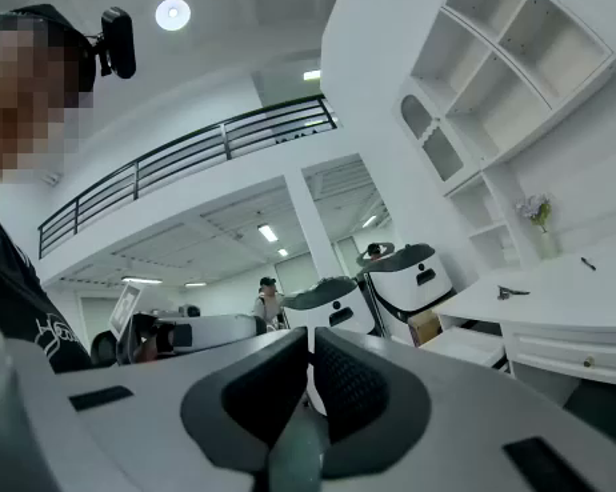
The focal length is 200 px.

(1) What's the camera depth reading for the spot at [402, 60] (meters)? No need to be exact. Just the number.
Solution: 1.0
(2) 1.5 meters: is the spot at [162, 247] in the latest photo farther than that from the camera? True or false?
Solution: true
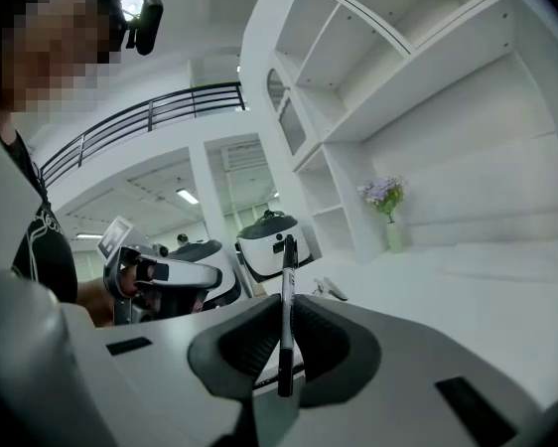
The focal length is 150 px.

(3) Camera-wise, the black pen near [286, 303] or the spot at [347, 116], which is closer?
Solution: black pen near [286, 303]
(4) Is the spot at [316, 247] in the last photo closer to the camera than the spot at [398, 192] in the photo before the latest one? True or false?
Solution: true
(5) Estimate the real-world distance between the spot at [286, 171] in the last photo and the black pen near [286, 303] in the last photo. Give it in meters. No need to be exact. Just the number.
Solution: 1.6
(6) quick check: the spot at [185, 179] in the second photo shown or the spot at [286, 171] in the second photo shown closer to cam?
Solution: spot at [286, 171] in the second photo shown
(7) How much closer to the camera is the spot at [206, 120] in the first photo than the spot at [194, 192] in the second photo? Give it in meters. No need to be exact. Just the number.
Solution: 0.8
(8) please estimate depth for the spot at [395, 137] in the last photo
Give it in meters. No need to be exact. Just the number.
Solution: 0.4
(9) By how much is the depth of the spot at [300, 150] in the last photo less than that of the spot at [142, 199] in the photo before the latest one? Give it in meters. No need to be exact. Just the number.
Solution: 1.5
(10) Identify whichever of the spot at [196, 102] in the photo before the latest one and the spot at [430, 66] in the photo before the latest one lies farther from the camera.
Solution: spot at [196, 102] in the photo before the latest one
